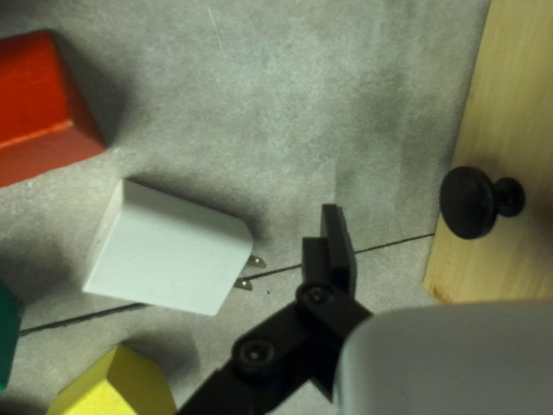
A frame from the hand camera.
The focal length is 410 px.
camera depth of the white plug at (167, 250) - 0.15 m.
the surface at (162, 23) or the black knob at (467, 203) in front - The surface at (162, 23).
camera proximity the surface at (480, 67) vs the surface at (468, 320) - The surface at (468, 320).
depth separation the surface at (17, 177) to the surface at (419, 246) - 0.09 m.
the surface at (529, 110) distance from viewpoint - 0.16 m.
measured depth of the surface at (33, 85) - 0.11 m.
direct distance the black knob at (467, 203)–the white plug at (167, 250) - 0.13 m.
